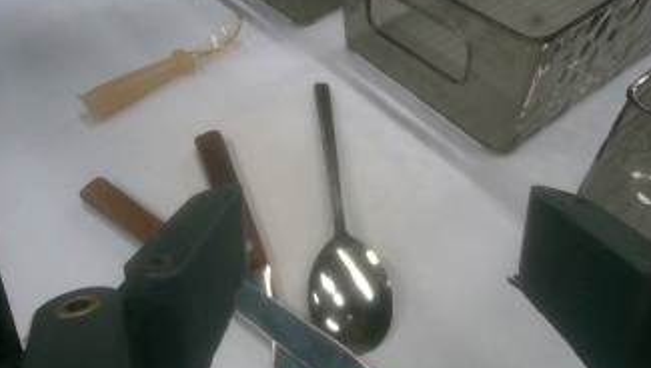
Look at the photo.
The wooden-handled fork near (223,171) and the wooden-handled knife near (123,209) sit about 2 inches from each other.
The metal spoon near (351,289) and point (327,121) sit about 4 inches from each other.
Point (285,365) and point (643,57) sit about 12 inches from each other.
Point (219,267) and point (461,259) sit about 6 inches from each other.
